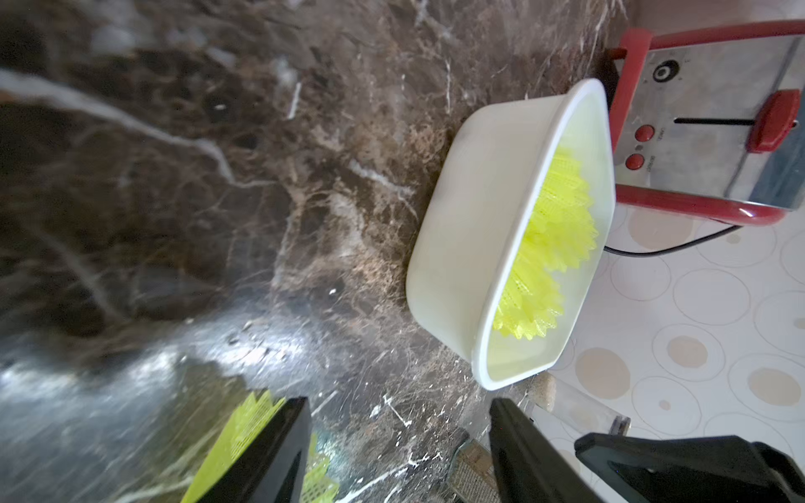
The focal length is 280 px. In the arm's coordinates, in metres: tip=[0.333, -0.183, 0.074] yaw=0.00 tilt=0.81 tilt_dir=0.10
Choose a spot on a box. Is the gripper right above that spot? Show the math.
Box: pixel (461, 218)
Spot straight below the gripper: (304, 326)
Gap right in the picture ≈ 0.074 m
Gap up in the picture ≈ 0.041 m
Picture right, in the arm's axes = (cos(yaw), sin(yaw)) = (cos(0.00), sin(0.00)) = (1.000, 0.000)
Picture up, in the arm's axes = (-sin(yaw), cos(yaw)) = (0.000, 1.000)
Move = gap right · picture right + gap up · picture up = 0.074 · (1.000, 0.000) + 0.041 · (0.000, 1.000) = (0.074, 0.041) m
New position = tip + move = (0.333, -0.183) + (0.074, 0.041) = (0.407, -0.142) m
Distance to move = √(0.074² + 0.041²) = 0.085 m
Lined up (within 0.02 m)? 0.085 ≥ 0.02, so no
